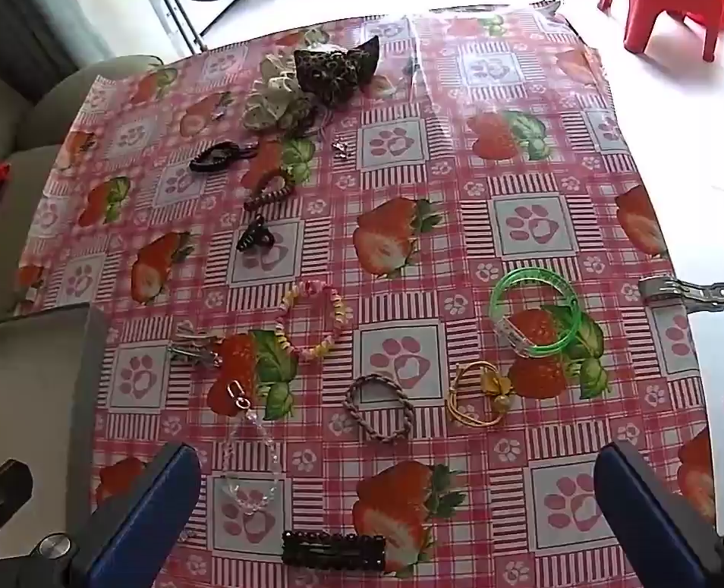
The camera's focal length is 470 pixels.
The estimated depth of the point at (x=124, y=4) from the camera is 1079 millimetres.
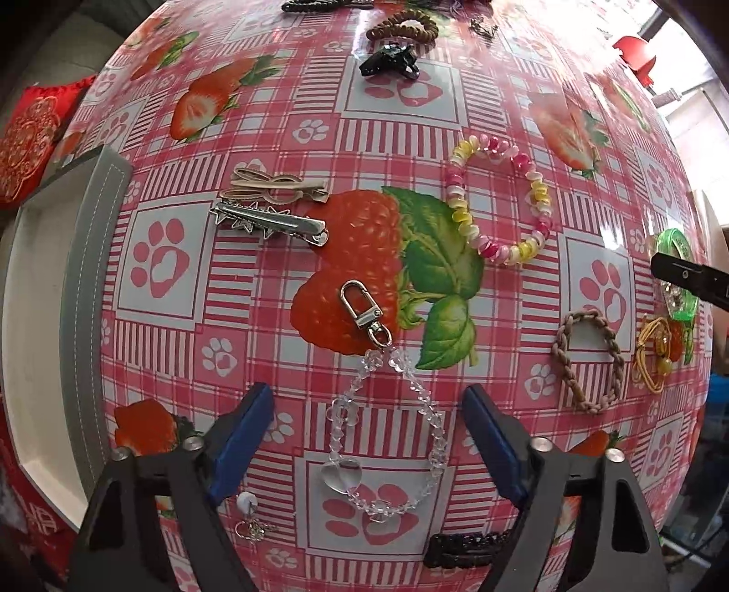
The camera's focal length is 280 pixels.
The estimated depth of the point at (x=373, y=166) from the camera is 126 millimetres.
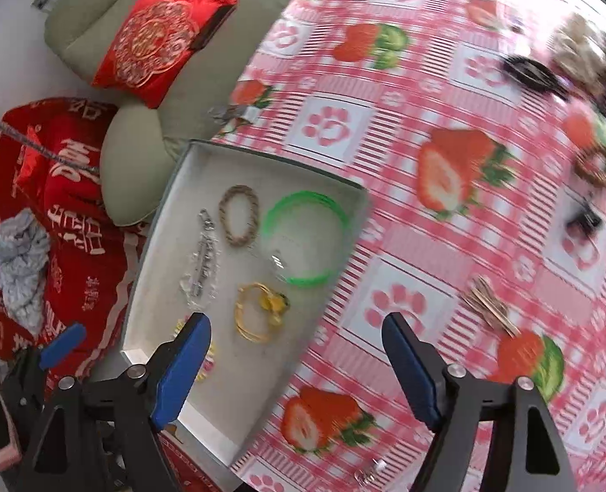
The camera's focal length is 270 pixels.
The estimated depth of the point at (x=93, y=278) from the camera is 799 millimetres.
